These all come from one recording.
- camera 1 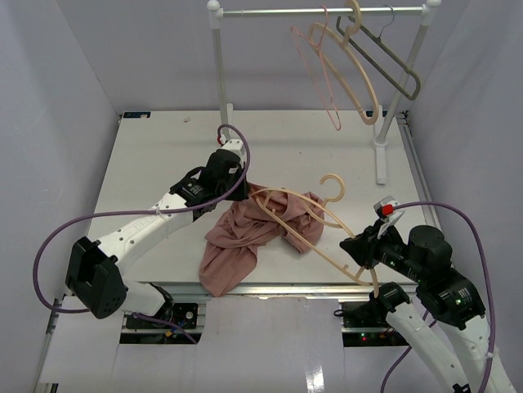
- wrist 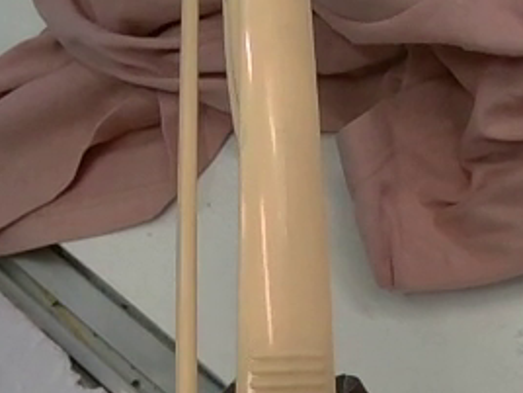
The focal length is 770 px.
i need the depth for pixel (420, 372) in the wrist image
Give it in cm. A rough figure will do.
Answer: About 35 centimeters
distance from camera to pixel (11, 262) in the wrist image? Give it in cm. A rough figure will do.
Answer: About 48 centimeters
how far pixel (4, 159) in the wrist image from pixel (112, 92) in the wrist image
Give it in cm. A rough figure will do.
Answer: About 9 centimeters
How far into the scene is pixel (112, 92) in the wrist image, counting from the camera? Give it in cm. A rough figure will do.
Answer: About 45 centimeters
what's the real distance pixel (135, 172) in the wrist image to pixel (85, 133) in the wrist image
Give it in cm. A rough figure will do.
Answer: About 4 centimeters
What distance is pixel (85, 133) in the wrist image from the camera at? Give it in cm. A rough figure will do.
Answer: About 47 centimeters
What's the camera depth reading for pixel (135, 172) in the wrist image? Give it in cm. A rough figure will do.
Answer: About 45 centimeters
